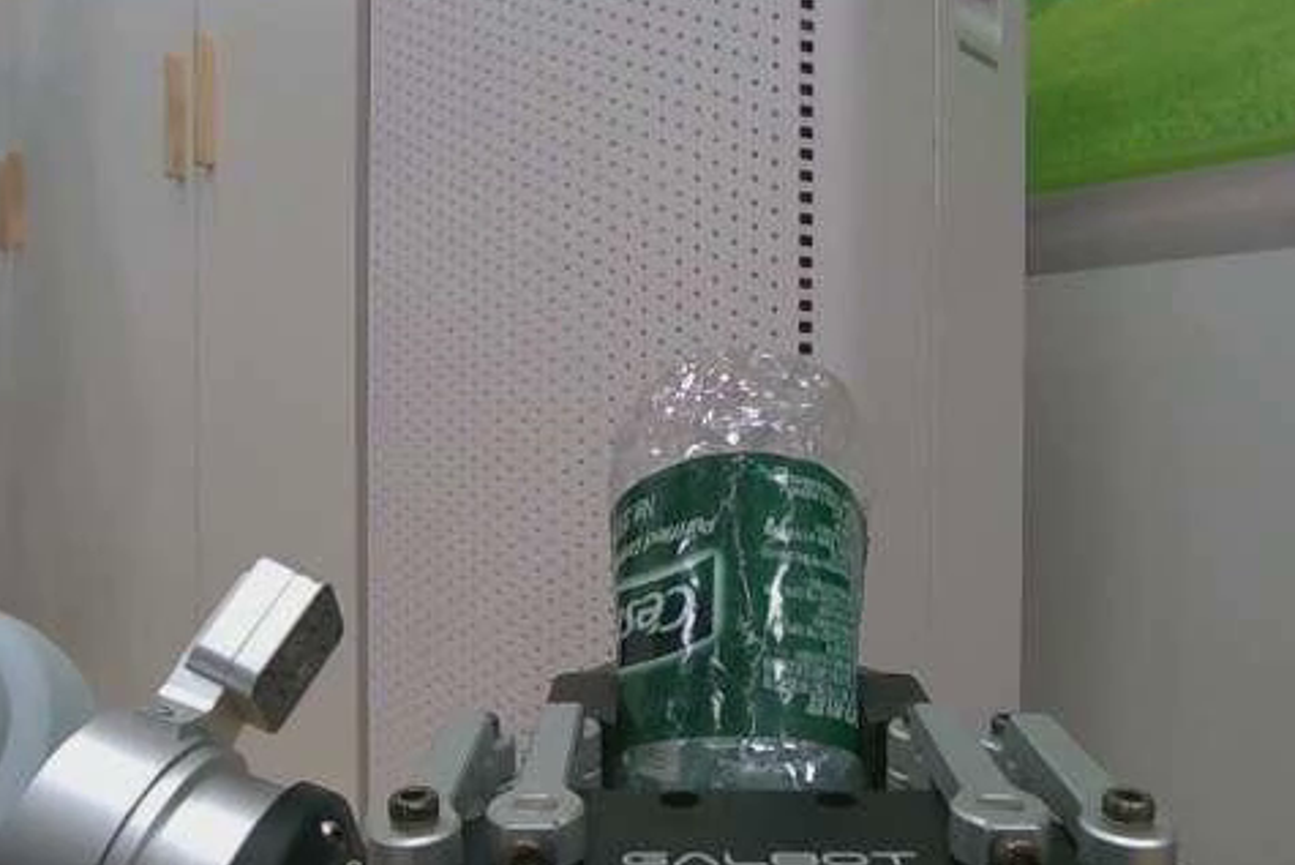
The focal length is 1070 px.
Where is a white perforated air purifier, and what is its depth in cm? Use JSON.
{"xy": [702, 34], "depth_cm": 73.7}
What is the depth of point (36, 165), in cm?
175.7
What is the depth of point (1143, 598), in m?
1.05
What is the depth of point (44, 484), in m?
1.77
